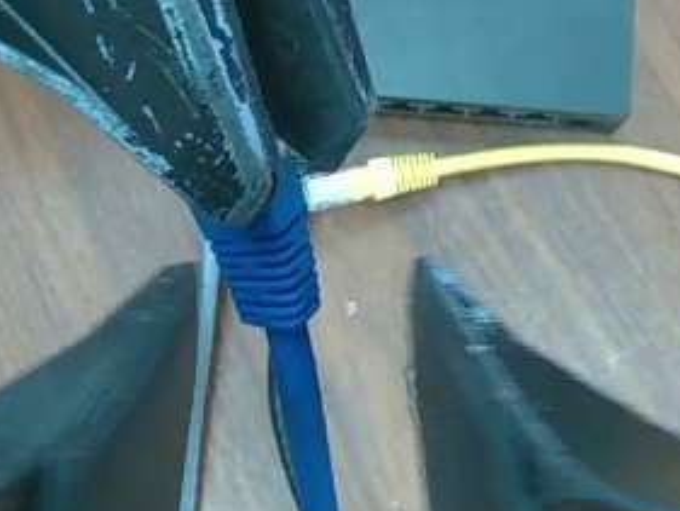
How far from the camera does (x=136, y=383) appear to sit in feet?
0.320

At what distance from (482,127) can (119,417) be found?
25.1 centimetres

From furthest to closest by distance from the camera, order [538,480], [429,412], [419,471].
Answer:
1. [419,471]
2. [429,412]
3. [538,480]

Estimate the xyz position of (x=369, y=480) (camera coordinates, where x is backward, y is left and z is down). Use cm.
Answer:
(-31.4, -0.9, 7.2)

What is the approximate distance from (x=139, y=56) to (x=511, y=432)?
0.053 metres

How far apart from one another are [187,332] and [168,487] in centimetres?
2.1

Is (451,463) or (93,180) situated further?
(93,180)

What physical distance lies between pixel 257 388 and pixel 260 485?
3.1 cm

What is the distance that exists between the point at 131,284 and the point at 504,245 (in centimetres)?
12.6

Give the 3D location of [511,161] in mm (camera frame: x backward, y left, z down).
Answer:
(-318, -57, -32)

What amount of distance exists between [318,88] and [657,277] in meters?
0.224

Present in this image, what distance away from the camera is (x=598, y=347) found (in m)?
0.315

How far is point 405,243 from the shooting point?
1.053ft

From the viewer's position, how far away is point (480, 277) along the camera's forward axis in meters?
0.319

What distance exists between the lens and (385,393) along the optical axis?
1.039 ft

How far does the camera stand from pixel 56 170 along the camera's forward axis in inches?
12.97

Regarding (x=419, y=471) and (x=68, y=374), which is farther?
(x=419, y=471)

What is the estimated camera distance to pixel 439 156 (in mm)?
323

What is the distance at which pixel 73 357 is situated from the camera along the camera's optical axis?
105mm

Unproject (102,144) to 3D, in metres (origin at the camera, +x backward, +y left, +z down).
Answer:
(-0.330, 0.083, -0.039)

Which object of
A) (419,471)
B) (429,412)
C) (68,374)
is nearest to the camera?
(68,374)

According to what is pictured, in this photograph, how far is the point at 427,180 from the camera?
0.310 metres
